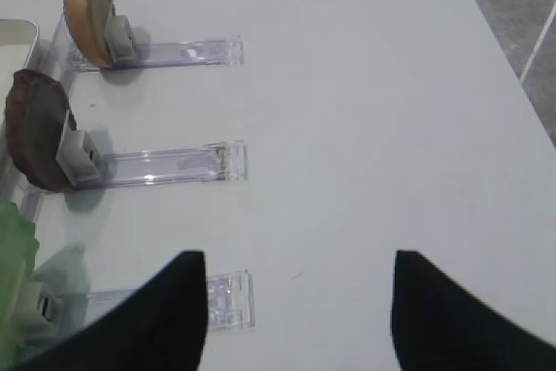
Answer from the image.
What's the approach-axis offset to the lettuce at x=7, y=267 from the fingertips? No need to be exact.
About 14 centimeters.
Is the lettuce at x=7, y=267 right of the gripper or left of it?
Left.
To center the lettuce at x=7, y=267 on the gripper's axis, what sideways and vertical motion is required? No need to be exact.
17 centimeters to the left, then 8 centimeters down.
